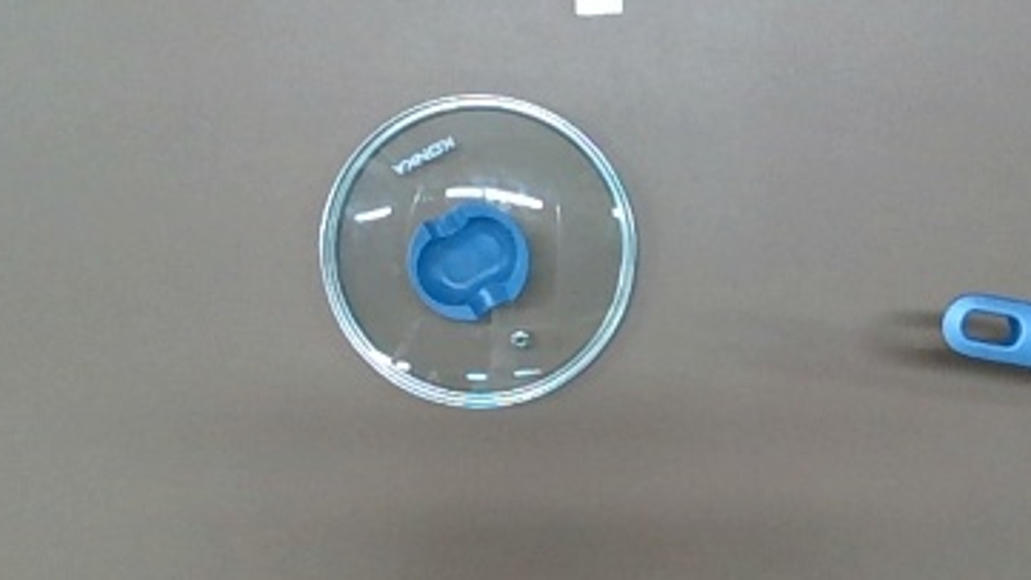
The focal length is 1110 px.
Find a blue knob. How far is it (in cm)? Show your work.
Position in the image: (466, 261)
Edge pixels: (415, 289), (525, 234)
Size in pixels = √((525 − 415)² + (289 − 234)²) = 123 px
True size ≈ 6.2 cm
Distance from the camera = focal length × true size ÷ size in pixels = 1110 × 6.2 ÷ 123 = 56.0 cm
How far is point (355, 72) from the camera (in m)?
0.600
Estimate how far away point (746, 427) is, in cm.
61.5
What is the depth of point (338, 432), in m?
0.617
